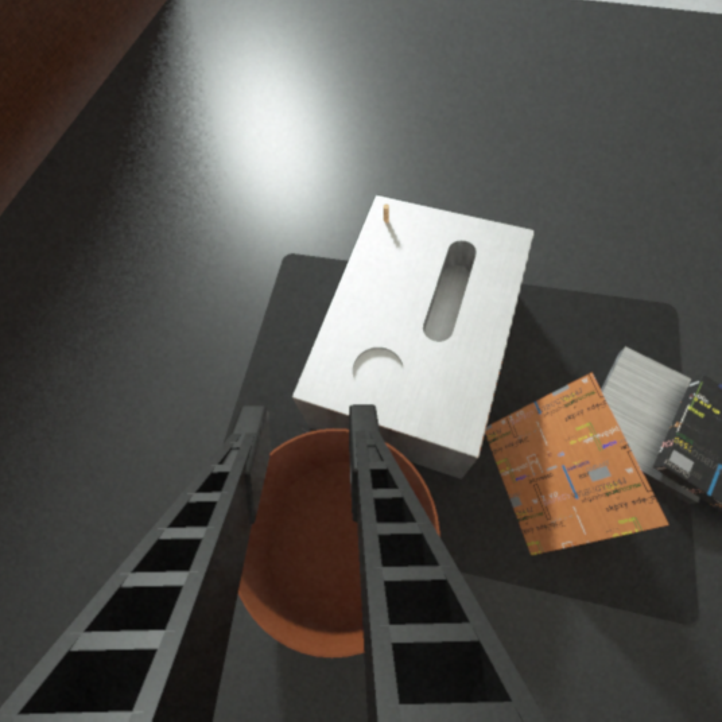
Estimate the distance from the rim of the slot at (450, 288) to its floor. Around 33 millimeters.
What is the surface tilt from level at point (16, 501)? Around 0°.
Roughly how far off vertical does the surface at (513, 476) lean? Around 35°.
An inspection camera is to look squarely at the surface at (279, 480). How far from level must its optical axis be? Around 5°.
